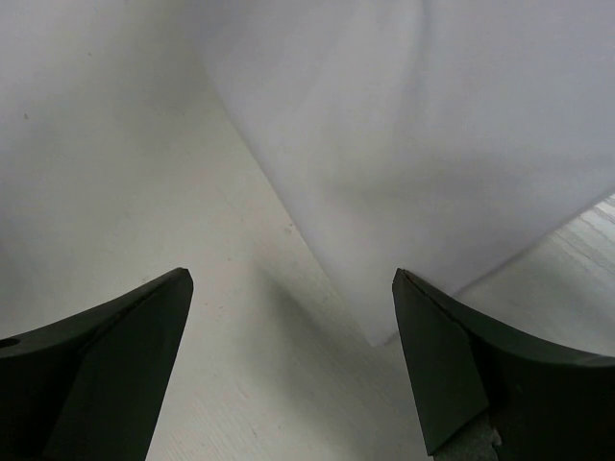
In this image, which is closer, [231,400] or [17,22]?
[231,400]

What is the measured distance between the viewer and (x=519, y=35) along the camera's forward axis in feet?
0.47

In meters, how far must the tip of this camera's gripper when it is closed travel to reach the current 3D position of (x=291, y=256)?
0.05

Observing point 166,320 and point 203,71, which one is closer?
point 166,320

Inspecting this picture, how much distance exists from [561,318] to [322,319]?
10.4cm

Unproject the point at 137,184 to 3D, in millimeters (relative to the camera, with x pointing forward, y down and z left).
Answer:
(258, -35, 117)

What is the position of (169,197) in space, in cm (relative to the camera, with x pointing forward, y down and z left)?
(24.3, -2.5, 8.9)

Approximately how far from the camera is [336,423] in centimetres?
19.3

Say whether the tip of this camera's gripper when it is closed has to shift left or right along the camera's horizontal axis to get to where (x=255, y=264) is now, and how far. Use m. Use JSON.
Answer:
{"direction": "left", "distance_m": 0.023}

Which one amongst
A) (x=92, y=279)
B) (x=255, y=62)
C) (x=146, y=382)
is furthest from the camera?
(x=92, y=279)

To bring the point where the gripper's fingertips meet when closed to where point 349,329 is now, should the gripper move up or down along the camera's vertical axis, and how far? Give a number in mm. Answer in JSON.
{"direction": "down", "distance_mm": 30}

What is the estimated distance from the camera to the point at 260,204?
208mm

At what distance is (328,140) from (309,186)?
0.081 ft

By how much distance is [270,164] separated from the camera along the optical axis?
20.3cm

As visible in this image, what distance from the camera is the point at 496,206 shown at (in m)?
0.15

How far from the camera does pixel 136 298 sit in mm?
107

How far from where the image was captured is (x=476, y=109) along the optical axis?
6.03 inches

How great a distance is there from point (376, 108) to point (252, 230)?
0.09m

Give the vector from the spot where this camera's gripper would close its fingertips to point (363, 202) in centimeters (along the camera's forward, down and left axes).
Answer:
(2.9, -3.3, -3.3)

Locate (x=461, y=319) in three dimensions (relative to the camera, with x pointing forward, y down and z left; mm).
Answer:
(94, 21, -38)

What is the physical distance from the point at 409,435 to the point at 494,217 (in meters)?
0.11

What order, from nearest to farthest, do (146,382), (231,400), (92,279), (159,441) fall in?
1. (146,382)
2. (231,400)
3. (159,441)
4. (92,279)

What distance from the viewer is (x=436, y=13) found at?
15.8 cm

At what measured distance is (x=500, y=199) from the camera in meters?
0.15

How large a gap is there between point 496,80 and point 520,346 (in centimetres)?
11.6

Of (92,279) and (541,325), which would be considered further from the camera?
(92,279)

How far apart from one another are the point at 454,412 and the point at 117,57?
0.962 feet
